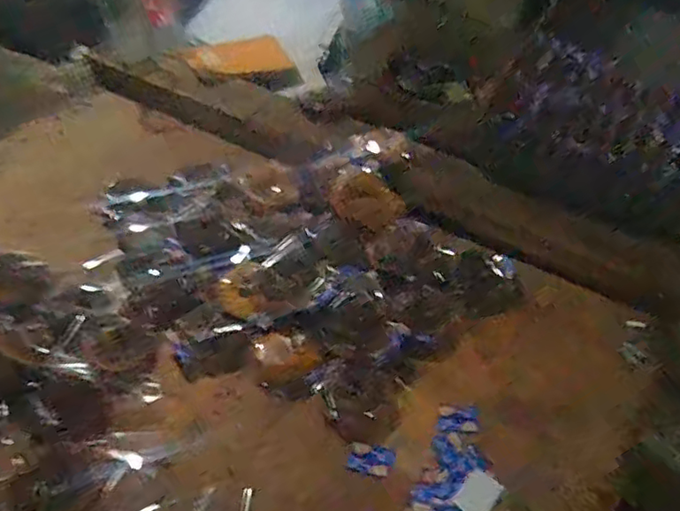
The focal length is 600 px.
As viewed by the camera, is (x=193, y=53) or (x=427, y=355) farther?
(x=193, y=53)

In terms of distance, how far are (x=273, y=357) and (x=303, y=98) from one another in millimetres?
532

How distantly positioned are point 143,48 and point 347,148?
55.1cm

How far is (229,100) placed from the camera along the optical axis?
1153mm

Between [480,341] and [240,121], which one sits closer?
[480,341]

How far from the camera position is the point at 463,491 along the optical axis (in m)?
0.69

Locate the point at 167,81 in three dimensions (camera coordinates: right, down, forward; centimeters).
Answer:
(-33.1, -33.3, 120.0)

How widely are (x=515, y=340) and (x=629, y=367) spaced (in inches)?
6.04

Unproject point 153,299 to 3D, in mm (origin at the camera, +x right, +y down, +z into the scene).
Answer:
(-261, 63, 856)

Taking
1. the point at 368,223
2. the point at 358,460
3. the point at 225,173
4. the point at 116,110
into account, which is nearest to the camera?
the point at 358,460

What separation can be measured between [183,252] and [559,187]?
563 millimetres

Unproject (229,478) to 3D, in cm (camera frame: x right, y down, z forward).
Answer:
(-13.3, 26.9, 71.8)

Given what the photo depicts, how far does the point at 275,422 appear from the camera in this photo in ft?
2.48

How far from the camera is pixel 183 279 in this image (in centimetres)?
87.1

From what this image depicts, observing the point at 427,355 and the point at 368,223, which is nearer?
the point at 427,355

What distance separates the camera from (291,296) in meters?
0.83

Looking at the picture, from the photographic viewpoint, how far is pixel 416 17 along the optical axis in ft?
3.42

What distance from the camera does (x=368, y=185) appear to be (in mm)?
960

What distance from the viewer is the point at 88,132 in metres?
1.15

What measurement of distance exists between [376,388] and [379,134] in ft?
1.46

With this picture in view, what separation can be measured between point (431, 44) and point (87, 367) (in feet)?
2.43

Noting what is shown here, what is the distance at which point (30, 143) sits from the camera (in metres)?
1.12

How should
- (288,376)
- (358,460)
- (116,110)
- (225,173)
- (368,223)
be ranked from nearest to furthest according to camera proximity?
(358,460)
(288,376)
(368,223)
(225,173)
(116,110)
